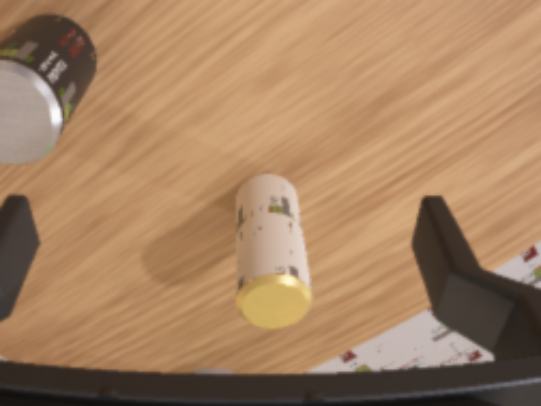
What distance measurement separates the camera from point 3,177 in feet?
1.517

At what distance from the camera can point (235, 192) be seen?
0.484 metres

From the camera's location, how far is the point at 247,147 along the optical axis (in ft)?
1.504

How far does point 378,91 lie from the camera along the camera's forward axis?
1.427ft

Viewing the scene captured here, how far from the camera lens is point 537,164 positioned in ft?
1.590

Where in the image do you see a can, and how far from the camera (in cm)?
(26, 89), 30.2 cm

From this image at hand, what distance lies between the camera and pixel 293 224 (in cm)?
42.2

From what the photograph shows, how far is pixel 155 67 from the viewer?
413 millimetres

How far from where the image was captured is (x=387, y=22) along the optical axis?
1.319ft
